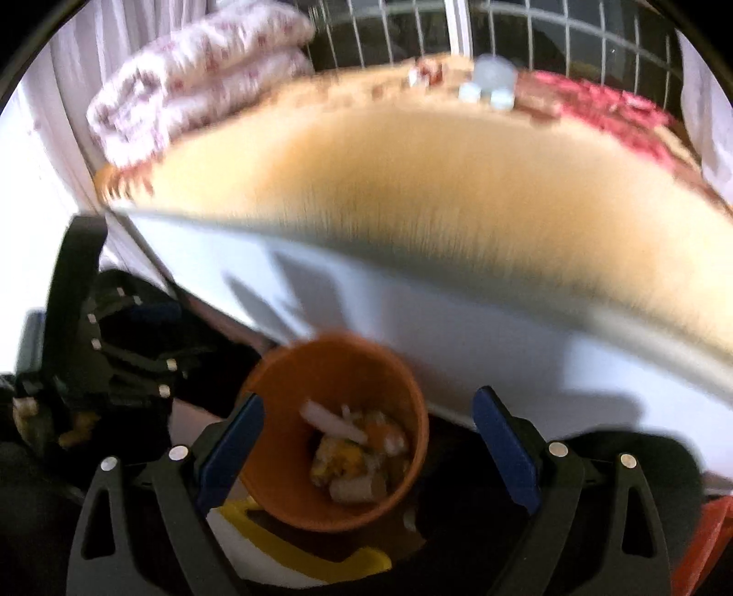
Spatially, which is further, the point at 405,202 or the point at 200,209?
the point at 200,209

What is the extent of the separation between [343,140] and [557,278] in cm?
13.8

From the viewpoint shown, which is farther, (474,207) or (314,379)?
(314,379)

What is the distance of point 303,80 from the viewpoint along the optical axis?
50.5 cm

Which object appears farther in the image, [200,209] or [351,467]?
[351,467]

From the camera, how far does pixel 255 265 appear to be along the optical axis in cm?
35.9

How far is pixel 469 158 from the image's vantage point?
0.114 meters

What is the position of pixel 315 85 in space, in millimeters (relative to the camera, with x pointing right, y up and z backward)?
(-107, 469, -417)

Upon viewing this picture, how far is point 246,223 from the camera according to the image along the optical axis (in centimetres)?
19.9

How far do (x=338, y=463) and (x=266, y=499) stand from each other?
0.526ft

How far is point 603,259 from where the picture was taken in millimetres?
88

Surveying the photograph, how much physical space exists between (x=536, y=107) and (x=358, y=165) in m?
0.311

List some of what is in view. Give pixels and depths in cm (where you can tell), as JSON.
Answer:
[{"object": "trash", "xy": [352, 440], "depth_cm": 43.8}, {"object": "wire grille", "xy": [504, 27]}]

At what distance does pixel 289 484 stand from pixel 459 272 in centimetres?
38.1

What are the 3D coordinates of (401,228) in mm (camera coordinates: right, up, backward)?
(16, 44, -135)

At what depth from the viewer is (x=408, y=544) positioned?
35.3cm

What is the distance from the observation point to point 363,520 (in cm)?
22.2

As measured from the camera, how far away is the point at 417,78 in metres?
0.280
